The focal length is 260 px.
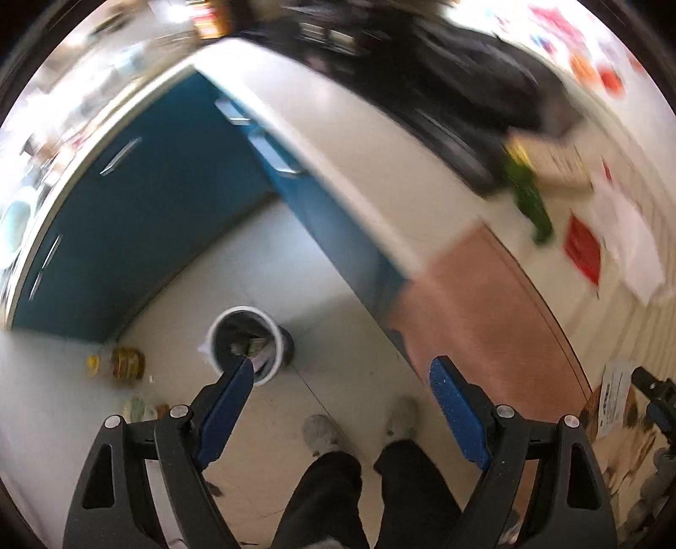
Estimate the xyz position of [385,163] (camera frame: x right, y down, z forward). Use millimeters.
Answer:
(47, -122, 242)

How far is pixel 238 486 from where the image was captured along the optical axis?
78.3 cm

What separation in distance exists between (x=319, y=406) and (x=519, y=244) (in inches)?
33.92

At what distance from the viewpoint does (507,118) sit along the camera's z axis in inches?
10.13

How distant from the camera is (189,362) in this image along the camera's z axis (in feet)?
3.10

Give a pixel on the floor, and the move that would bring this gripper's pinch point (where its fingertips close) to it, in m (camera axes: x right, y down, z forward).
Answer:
[271, 270], offset (-0.277, -0.086, 0.893)

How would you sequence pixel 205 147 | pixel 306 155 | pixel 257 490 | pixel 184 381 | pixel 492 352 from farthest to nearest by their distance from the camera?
pixel 184 381, pixel 257 490, pixel 205 147, pixel 306 155, pixel 492 352

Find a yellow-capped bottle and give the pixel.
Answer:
(123,362)

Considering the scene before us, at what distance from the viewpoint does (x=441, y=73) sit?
0.25 m

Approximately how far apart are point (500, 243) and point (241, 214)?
1.05 meters

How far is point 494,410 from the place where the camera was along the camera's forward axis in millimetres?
73

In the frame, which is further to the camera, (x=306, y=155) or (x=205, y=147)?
(x=205, y=147)

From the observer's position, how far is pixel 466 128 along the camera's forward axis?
0.823 ft

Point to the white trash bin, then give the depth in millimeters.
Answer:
(247, 344), 863 millimeters

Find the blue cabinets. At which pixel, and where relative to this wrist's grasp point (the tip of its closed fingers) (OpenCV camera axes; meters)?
[148,211], offset (-0.653, -0.280, 0.553)

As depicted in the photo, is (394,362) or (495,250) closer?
(495,250)

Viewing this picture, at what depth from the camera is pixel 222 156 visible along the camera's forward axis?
0.73 metres

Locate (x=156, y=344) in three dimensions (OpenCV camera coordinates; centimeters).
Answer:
(-85.9, 28.8, 97.3)

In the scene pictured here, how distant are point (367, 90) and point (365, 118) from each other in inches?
2.73

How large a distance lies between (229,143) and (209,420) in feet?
2.87

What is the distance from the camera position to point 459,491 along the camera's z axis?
71.3 cm
